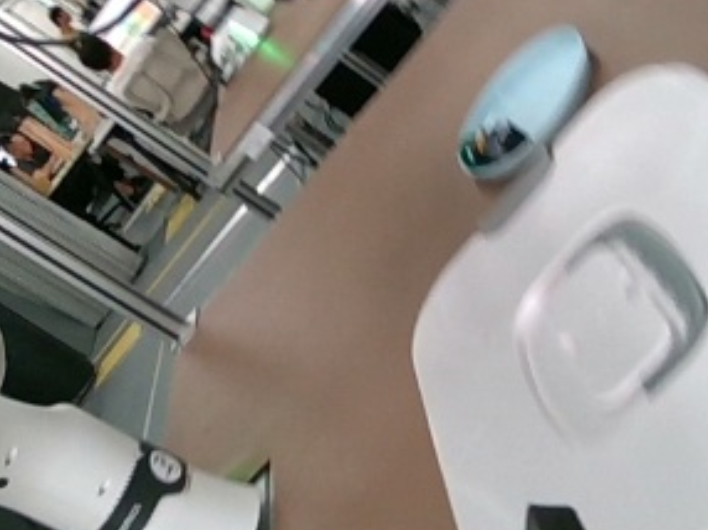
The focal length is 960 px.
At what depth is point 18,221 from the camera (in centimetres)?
159.1

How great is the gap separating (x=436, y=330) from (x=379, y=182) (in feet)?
2.310

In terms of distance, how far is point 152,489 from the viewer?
0.945m

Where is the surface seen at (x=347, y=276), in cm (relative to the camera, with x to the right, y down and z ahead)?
(-0.9, 1.2, 117.8)

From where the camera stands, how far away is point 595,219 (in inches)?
20.06

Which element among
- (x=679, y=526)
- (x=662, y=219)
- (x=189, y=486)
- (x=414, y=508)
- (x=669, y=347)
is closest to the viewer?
(x=679, y=526)

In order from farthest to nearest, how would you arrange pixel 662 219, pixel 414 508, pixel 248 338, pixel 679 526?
1. pixel 248 338
2. pixel 414 508
3. pixel 662 219
4. pixel 679 526

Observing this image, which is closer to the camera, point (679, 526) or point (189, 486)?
point (679, 526)

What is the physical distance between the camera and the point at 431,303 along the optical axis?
0.608m

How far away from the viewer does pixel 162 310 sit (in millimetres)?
1681

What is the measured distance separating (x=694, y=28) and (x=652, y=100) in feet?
1.198

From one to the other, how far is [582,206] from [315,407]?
23.01 inches

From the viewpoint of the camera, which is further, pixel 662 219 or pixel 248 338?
pixel 248 338

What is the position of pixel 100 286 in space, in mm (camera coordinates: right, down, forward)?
(-441, 35, 1657)

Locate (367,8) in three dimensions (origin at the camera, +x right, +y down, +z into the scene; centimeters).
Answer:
(2.9, -55.7, 204.3)

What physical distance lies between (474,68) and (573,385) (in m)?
0.839

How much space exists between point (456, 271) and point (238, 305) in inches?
35.52

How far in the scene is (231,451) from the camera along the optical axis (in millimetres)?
1178

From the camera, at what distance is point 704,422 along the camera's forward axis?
1.229 feet

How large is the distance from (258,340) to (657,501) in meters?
0.973

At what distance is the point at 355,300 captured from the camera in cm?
112.5

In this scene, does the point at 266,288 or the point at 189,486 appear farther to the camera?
the point at 266,288

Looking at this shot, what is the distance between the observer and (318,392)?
1071 mm
